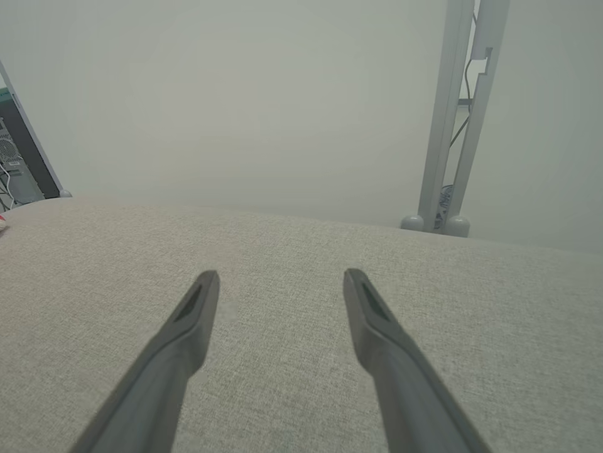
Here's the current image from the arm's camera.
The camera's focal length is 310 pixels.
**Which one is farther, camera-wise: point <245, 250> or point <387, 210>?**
point <387, 210>

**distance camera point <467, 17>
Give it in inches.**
16.7

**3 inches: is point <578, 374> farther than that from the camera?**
Yes.

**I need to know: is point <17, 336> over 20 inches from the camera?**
No.

